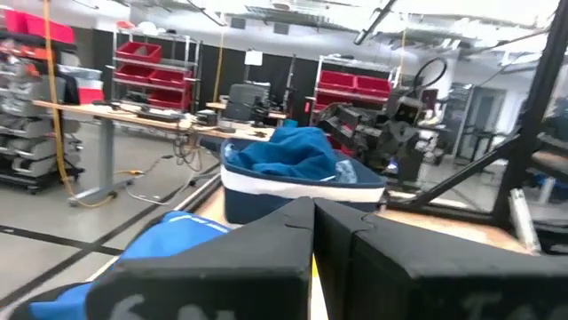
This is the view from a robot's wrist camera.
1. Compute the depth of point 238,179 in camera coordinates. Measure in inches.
17.4 in
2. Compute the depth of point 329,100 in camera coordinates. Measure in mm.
4121 mm
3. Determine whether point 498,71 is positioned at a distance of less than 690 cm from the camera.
Yes
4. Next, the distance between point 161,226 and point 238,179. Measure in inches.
5.0 in
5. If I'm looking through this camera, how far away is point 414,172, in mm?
3582 mm
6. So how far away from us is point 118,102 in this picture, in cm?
241.9 cm
